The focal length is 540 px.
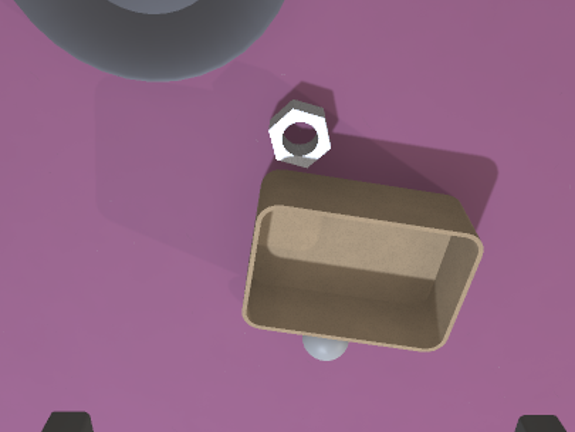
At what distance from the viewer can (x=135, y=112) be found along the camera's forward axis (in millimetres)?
384

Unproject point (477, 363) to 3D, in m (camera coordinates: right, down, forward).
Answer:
(0.173, 0.134, 0.500)

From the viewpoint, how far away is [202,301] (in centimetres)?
47.0

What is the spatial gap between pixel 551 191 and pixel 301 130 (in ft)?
0.634

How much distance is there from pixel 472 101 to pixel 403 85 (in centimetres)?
4.9

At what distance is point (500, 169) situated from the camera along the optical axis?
40.2 centimetres

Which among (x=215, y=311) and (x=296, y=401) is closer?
(x=215, y=311)

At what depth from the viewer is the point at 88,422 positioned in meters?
0.131

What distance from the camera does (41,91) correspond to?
37.7 cm

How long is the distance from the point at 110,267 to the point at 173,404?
0.168 m

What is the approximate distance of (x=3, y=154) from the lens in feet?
1.319

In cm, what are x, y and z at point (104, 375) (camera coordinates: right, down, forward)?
(-17.5, 15.2, 51.7)

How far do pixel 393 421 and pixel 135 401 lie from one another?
25.5cm

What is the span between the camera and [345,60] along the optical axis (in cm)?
36.3

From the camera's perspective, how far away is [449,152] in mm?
396
